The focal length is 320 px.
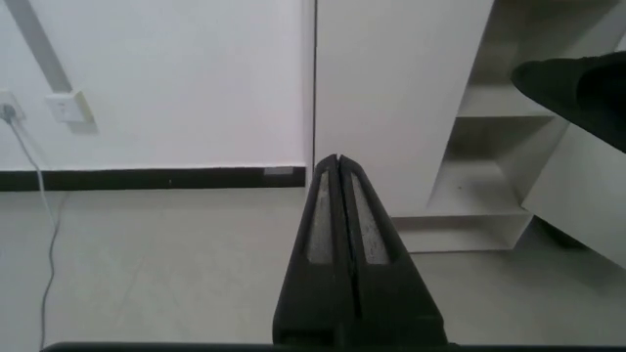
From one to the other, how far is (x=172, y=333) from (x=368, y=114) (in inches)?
19.15

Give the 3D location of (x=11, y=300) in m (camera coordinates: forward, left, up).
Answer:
(0.576, 0.550, -0.219)

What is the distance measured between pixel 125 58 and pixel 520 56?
760 mm

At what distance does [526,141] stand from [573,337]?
36.8 centimetres

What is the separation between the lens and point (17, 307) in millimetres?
568

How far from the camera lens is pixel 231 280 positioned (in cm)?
61.4

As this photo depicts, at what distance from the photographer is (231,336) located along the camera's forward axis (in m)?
0.539

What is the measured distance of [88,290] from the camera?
23.28 inches

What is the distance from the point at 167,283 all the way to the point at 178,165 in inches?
10.61

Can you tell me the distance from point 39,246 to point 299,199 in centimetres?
55.7

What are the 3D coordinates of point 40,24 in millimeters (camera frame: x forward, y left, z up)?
(559, 483, 279)

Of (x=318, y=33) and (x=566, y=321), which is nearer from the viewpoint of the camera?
(x=318, y=33)

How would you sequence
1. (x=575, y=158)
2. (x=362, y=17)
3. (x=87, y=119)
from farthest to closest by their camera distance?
(x=87, y=119) → (x=575, y=158) → (x=362, y=17)

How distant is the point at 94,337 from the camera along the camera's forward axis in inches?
20.91

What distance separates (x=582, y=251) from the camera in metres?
0.701

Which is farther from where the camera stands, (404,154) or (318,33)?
(404,154)

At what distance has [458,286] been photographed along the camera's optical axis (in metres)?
0.635

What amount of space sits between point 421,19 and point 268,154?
0.448 metres

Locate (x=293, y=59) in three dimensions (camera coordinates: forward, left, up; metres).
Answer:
(0.615, 0.034, 0.237)

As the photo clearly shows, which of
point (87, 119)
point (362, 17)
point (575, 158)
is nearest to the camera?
point (362, 17)

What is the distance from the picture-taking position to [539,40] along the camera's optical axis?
55.9 centimetres

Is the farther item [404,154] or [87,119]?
[87,119]

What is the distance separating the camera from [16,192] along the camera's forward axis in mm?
746
